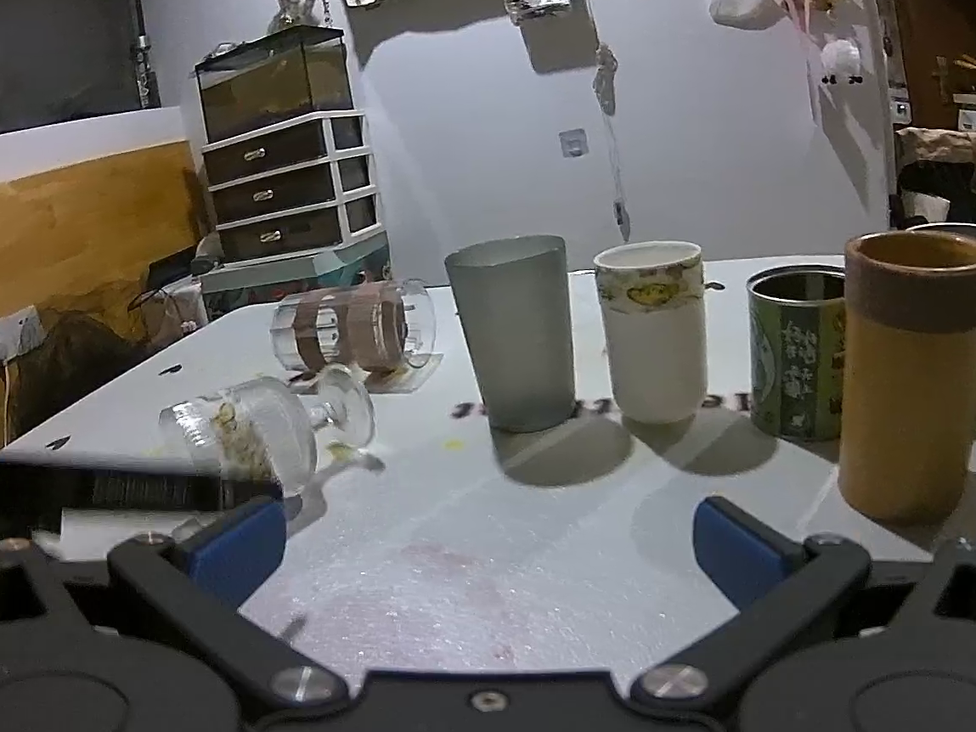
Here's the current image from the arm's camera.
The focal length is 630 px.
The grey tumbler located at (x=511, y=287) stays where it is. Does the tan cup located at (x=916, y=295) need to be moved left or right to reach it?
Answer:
Left.
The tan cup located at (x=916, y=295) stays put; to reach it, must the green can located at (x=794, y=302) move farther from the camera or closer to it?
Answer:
Closer.
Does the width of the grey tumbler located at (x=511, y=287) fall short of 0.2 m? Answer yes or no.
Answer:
Yes.
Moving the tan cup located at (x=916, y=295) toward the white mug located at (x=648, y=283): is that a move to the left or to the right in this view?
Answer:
Left.
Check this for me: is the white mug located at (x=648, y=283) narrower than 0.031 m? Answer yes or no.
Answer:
No.
